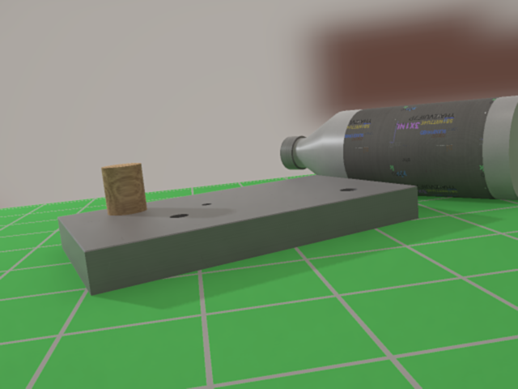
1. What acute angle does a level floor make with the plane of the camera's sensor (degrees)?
About 81 deg.
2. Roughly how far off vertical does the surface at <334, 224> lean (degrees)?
About 0 deg.
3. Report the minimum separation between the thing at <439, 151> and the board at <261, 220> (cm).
About 0.7 cm.
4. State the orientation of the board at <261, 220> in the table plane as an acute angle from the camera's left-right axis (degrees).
About 28 deg.
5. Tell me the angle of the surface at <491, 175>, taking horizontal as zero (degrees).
About 67 deg.
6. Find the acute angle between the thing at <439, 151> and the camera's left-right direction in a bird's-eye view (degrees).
About 43 deg.
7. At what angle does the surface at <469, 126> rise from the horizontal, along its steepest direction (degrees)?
About 58 deg.
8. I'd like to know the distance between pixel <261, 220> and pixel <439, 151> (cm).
About 14.2 cm.
